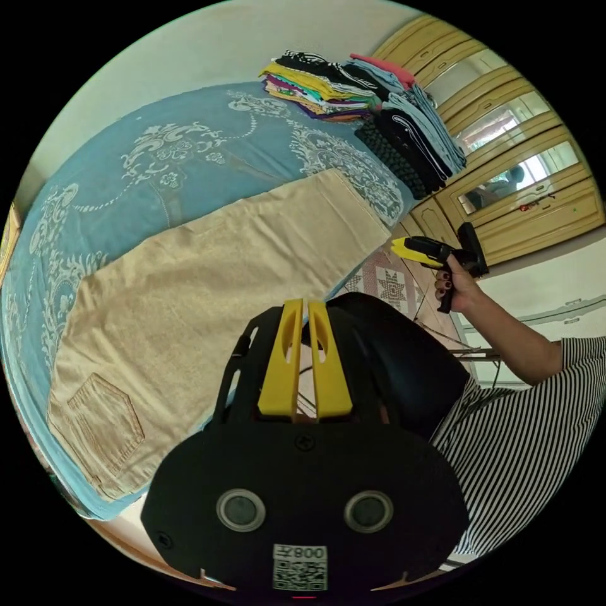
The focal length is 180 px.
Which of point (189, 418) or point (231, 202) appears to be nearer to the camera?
point (189, 418)

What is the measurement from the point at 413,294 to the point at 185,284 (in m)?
2.602

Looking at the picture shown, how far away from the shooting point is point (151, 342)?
12.99 inches

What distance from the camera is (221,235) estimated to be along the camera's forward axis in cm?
43.9

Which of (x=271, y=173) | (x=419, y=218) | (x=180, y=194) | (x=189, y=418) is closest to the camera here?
(x=189, y=418)

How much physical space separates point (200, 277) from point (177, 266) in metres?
0.076

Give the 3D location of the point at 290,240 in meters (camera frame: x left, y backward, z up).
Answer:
(0.051, -0.512, 0.209)

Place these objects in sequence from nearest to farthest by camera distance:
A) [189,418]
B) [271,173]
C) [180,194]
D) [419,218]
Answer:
[189,418] → [180,194] → [271,173] → [419,218]

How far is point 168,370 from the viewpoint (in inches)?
13.26

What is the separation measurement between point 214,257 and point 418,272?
2.811 meters

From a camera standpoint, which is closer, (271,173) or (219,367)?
(219,367)

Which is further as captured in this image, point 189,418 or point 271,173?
point 271,173

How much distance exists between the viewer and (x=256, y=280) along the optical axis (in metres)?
0.452

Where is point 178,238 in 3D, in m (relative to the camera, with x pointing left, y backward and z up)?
(0.350, -0.387, 0.194)

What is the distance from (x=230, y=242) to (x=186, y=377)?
370mm

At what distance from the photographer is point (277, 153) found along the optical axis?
0.588 metres

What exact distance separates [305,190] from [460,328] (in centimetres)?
388.9

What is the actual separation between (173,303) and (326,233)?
19.83 inches

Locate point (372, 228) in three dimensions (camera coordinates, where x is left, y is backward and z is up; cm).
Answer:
(-27.1, -65.7, 33.4)

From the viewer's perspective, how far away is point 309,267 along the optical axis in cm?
51.3

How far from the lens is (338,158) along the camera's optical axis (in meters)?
0.720

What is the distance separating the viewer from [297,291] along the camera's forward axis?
0.483m

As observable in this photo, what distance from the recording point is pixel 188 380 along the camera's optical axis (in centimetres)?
35.2
